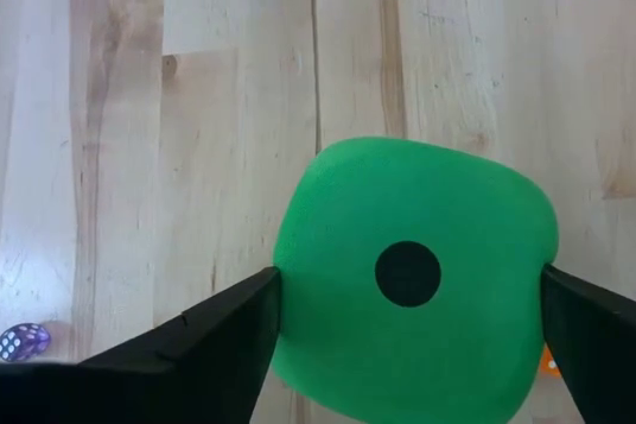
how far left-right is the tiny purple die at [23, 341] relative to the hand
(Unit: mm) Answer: 177 mm left or so.
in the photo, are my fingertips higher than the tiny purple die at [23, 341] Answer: Yes.
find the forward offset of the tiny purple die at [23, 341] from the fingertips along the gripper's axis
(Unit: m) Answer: Around 0.05 m to go.
